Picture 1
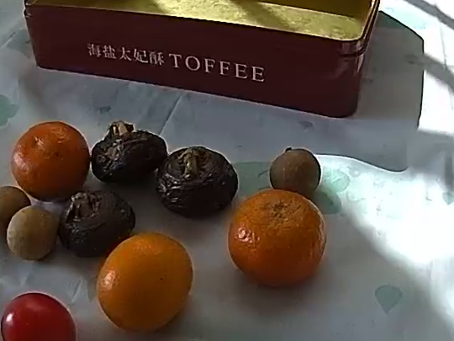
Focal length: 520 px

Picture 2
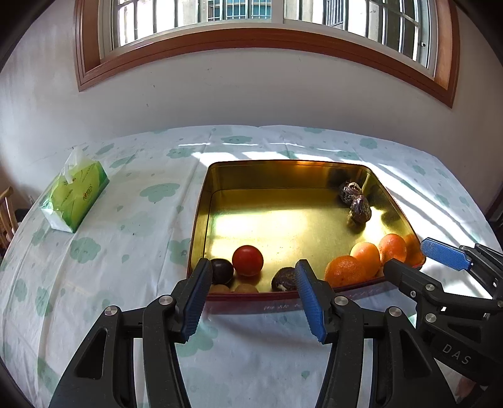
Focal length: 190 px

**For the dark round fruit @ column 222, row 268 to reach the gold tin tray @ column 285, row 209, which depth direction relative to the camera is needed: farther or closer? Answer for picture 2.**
Farther

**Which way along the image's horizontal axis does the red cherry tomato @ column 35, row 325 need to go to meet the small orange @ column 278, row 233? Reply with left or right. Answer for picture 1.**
Right

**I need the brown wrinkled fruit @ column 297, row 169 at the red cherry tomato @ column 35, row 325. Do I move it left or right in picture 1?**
Left

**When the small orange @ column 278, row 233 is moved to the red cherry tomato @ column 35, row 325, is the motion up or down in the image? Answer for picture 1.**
Down

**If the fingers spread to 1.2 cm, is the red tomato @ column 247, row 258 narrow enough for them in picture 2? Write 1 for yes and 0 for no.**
0

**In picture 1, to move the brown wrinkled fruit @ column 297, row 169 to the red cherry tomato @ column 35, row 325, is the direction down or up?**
Down

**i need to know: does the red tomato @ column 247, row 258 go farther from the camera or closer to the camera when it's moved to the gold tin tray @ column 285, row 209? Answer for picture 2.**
Farther

